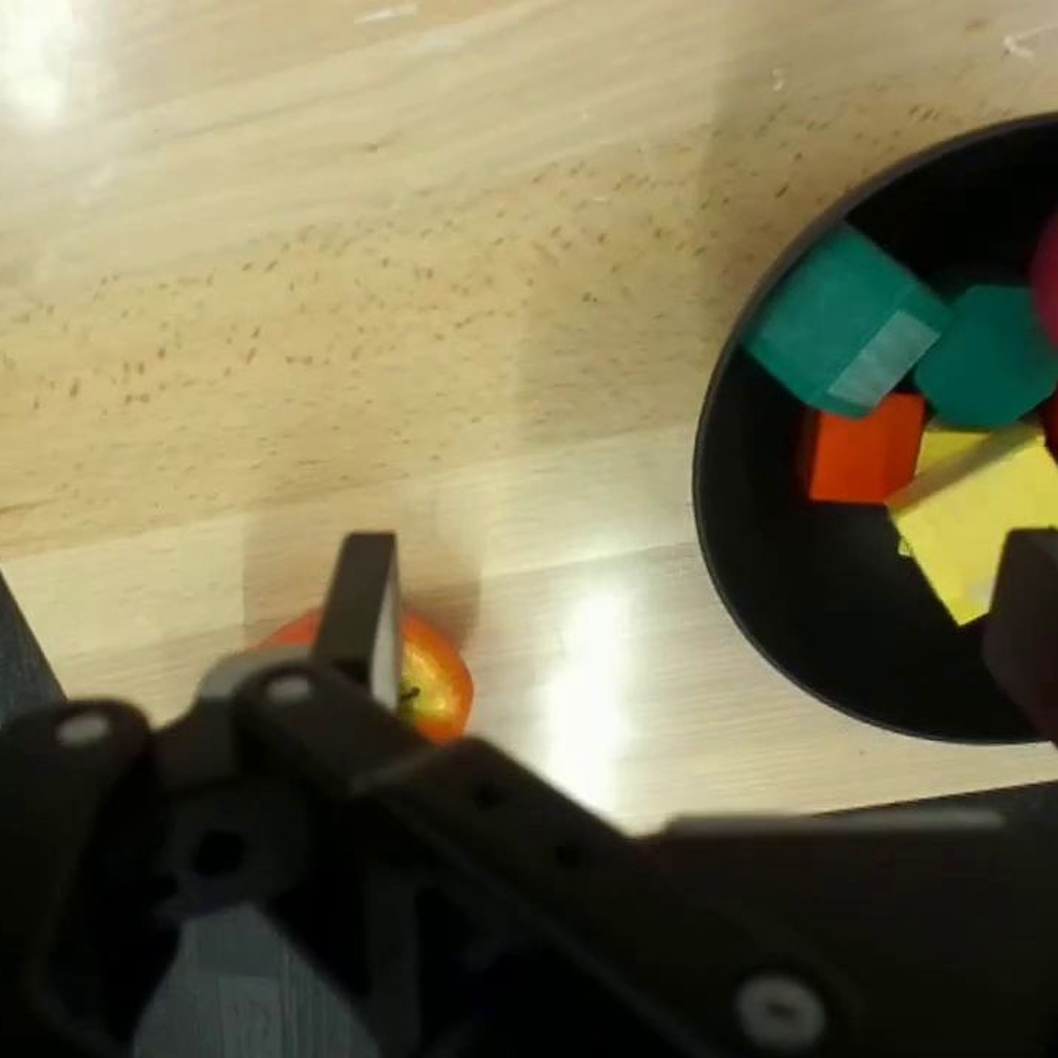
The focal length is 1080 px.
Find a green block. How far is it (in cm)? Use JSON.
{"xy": [848, 325], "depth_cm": 25.3}
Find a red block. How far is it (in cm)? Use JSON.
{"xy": [861, 450], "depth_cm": 30.0}
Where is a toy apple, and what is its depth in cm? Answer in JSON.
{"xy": [437, 681], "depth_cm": 34.6}
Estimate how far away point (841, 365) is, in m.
0.26
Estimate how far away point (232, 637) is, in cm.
39.1
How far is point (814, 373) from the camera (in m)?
0.26
